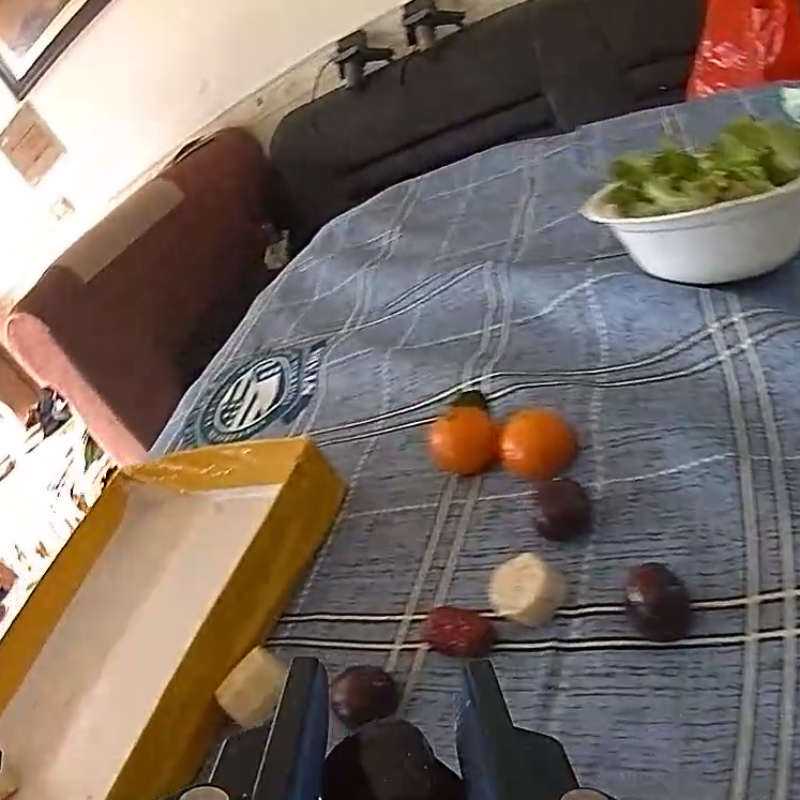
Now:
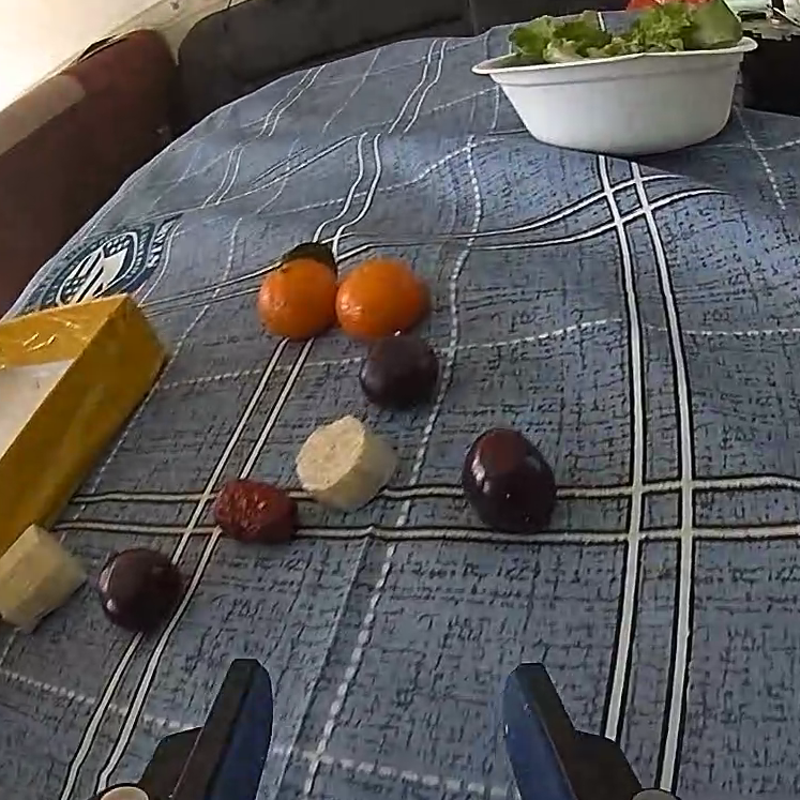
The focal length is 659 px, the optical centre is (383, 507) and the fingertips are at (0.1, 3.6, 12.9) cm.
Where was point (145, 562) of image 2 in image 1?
[368, 677]
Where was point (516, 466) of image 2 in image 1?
[664, 593]
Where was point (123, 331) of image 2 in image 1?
[311, 470]
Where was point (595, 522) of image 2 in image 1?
[723, 627]
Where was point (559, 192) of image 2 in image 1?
[671, 327]
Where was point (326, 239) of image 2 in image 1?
[476, 378]
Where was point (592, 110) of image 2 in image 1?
[695, 252]
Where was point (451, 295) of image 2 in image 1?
[593, 434]
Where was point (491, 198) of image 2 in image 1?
[614, 333]
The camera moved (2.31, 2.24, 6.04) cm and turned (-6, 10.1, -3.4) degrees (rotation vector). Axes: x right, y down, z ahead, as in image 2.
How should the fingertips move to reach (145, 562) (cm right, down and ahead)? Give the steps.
In image 1: (368, 677)
Lens distortion: too large to triangulate
Estimated depth ~ 20.6 cm
Right of the camera ~ -7.8 cm
Down from the camera ~ 1.8 cm
From the fingertips = (right, down, depth) - fingertips = (-7.8, 1.8, 20.6) - (0.1, 3.6, 12.9) = (-7.9, -1.8, 7.7) cm
Would closing now pinch that exact spot? no
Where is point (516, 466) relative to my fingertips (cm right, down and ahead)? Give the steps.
In image 1: (664, 593)
Lens distortion: too large to triangulate
Estimated depth ~ 17.2 cm
Right of the camera = (x - centre x) * depth / focal length = (516 - 383) * 17.2 / 659 = 3.5 cm
Down from the camera = (y - centre y) * depth / focal length = (466 - 507) * 17.2 / 659 = -1.1 cm
From the fingertips = (right, down, depth) - fingertips = (3.5, -1.1, 17.2) - (0.1, 3.6, 12.9) = (3.4, -4.7, 4.3) cm
Would closing now pinch that exact spot? no
